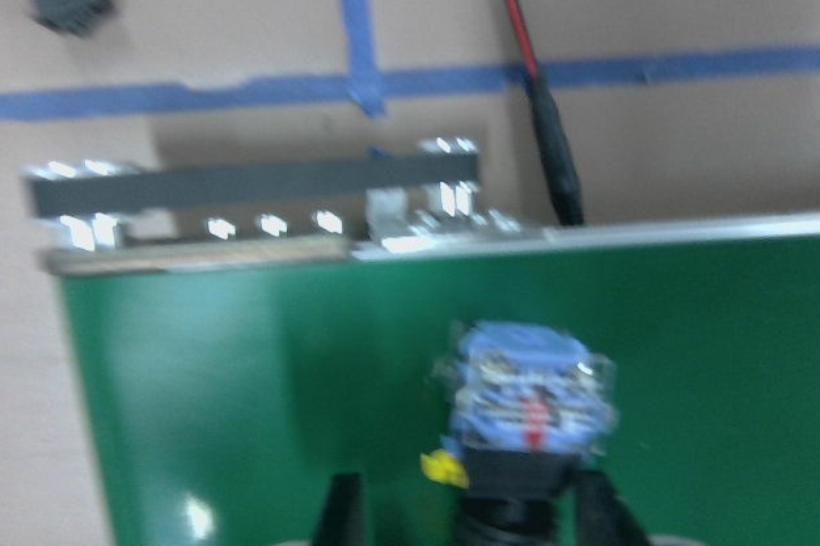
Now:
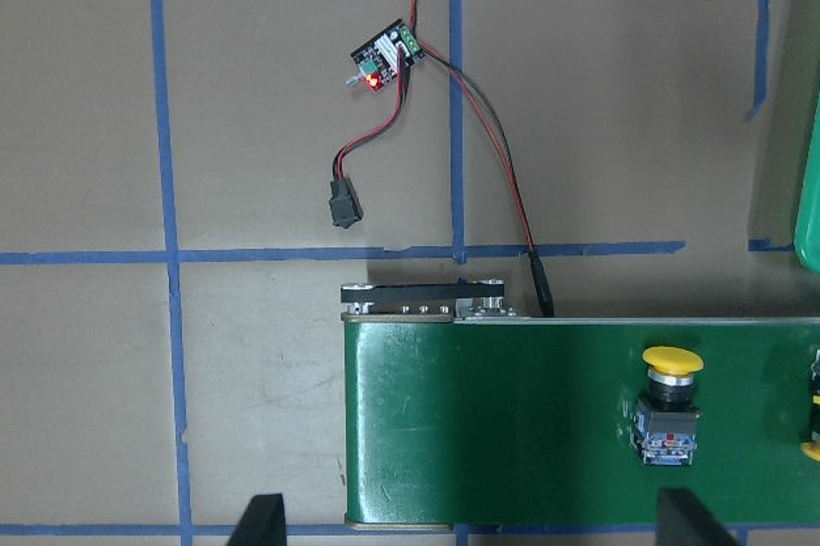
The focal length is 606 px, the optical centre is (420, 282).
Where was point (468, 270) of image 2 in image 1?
[390, 129]
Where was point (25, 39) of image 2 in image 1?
out of view
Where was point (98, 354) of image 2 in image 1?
out of view
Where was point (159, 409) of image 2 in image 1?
out of view
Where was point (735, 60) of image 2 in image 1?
out of view
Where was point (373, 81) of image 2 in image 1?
out of view
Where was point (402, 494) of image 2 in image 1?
out of view
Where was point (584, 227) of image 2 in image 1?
[647, 17]
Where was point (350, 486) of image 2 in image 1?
out of view
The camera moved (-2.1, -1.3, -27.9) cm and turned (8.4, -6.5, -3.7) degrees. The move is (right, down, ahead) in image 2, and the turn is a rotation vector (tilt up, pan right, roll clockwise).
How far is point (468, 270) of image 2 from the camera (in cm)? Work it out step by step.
Same point in image 1: (390, 129)
Lens distortion: small
Corrected for the turn = (390, 129) rotated by (-8.4, 6.5, 3.7) degrees = (466, 221)
Shift in y = 221 - 270 = -49 px
Pixels from centre = 221 - 282 = -61 px
Depth = (focal length * move down - pixels from centre * move ahead) / shift = (606 * (-1.3) - (-61) * (-27.9)) / (-49) = (-787.8 - 1701.9) / (-49) = -2489.7 / (-49) = 50.8 cm
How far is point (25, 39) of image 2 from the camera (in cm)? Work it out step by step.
Same point in image 1: out of view, so can't triangulate
Estimated depth ≈ 50.1 cm
